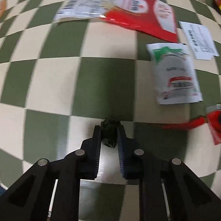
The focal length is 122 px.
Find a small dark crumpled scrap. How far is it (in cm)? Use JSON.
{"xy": [109, 135], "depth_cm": 11.5}
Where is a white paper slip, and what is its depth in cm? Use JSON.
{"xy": [200, 40], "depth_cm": 17.6}
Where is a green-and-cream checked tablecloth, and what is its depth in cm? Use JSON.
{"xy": [51, 83], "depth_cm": 16.0}
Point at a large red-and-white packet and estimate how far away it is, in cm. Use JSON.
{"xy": [127, 11], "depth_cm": 19.3}
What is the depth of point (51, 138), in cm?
14.1
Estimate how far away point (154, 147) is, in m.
0.14
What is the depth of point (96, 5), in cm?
19.5
